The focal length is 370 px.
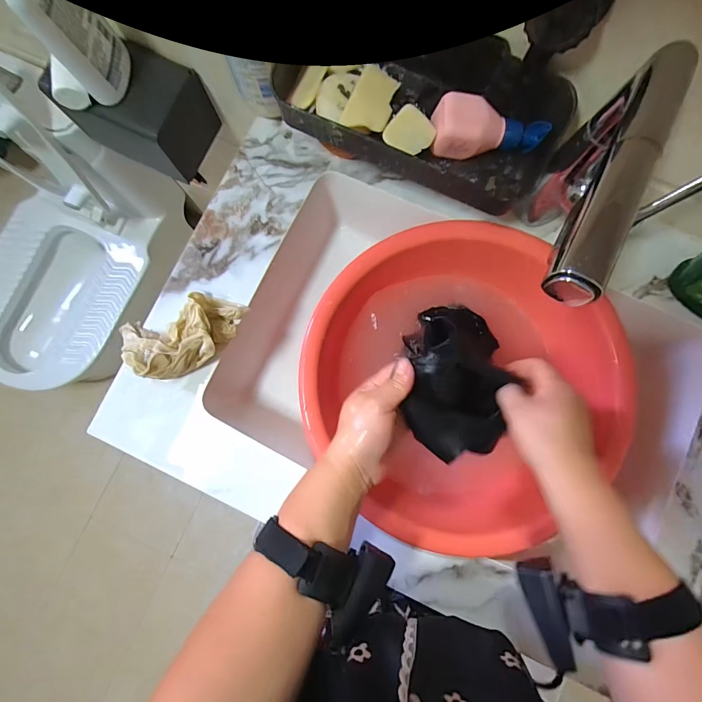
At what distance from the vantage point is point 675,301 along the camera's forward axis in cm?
41.3

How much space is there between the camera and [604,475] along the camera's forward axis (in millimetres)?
389

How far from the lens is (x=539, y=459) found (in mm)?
302

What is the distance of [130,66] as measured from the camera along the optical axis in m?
0.502

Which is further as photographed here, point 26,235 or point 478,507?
point 26,235

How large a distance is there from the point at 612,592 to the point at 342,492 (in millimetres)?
198

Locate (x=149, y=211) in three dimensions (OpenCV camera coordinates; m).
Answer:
(-0.530, -0.366, 0.956)

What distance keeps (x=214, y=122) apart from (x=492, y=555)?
0.745 meters

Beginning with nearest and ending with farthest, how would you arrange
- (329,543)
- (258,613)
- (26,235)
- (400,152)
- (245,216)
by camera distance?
(258,613), (329,543), (400,152), (245,216), (26,235)

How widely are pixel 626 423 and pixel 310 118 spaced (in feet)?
1.473

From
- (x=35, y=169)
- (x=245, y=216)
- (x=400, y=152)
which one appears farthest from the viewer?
(x=35, y=169)

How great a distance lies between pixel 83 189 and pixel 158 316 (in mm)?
601

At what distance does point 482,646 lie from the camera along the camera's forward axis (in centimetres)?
29.1

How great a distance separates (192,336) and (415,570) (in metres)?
0.339

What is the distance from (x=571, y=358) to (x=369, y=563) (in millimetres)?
324

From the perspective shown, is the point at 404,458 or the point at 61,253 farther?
the point at 61,253

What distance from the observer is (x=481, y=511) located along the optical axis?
42.2cm

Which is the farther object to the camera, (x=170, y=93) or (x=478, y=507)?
(x=170, y=93)

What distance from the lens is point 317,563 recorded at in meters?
0.275

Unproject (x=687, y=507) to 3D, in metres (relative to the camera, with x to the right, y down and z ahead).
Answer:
(0.357, 0.166, 0.391)

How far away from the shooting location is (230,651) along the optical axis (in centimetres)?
23.7

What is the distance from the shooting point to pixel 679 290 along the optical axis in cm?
40.6

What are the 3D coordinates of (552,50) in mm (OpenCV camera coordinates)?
(164, -245, 297)
